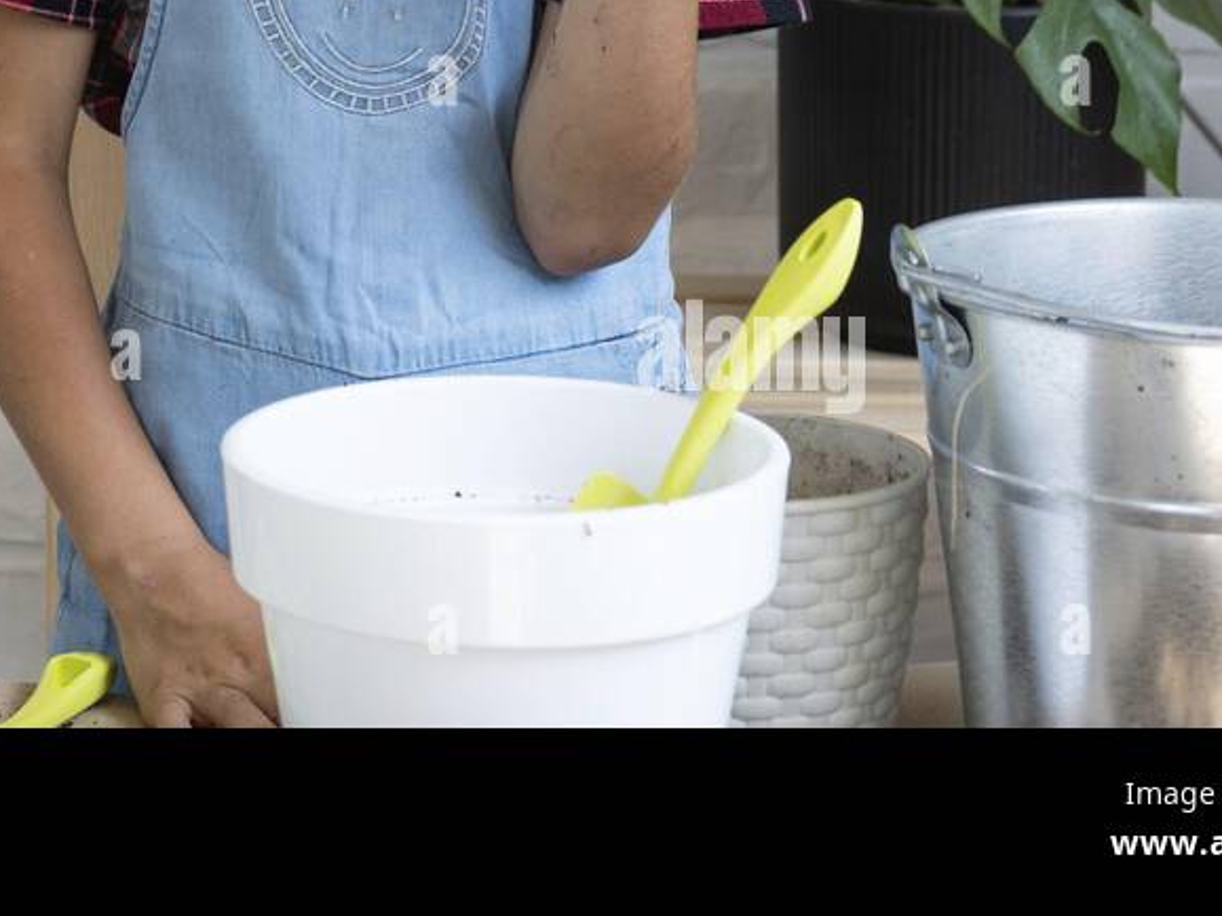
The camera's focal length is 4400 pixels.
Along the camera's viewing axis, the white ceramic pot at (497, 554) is 4.4 feet out.
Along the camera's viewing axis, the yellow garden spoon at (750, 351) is 4.6 feet out.
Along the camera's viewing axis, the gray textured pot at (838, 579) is 5.1 feet out.
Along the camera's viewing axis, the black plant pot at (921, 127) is 7.5 feet out.
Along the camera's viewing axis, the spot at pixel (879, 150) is 7.6 feet out.
